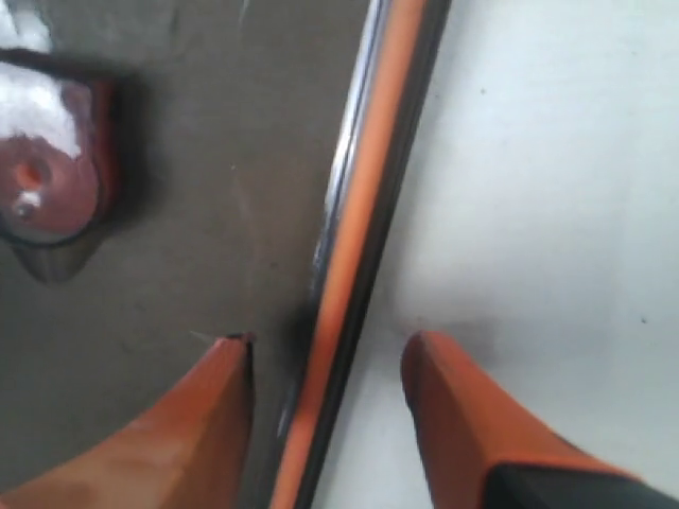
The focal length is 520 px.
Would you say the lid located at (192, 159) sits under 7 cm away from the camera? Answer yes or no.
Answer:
No.
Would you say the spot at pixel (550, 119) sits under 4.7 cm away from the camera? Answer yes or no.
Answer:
No.
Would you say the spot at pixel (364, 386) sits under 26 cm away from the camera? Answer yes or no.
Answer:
Yes.
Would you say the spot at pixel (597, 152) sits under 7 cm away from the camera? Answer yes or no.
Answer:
No.
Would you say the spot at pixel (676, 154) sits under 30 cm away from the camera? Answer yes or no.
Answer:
Yes.
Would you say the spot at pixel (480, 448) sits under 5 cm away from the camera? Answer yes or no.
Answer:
No.
